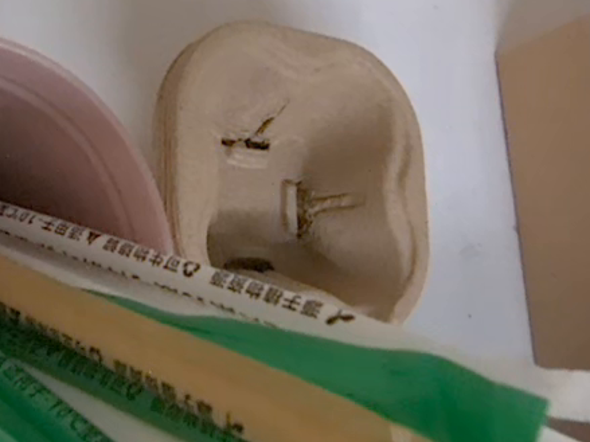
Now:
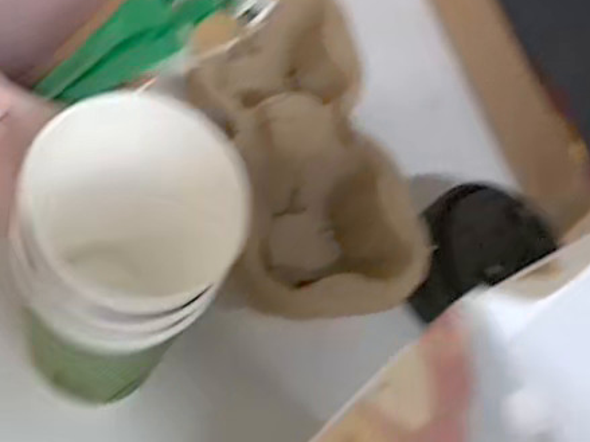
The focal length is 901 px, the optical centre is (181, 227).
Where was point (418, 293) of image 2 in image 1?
out of view
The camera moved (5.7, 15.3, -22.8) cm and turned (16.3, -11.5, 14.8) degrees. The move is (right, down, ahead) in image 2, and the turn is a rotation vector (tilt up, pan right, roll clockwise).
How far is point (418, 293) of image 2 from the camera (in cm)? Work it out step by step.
Match in image 1: out of view, so can't triangulate
Estimated depth ≈ 50.5 cm
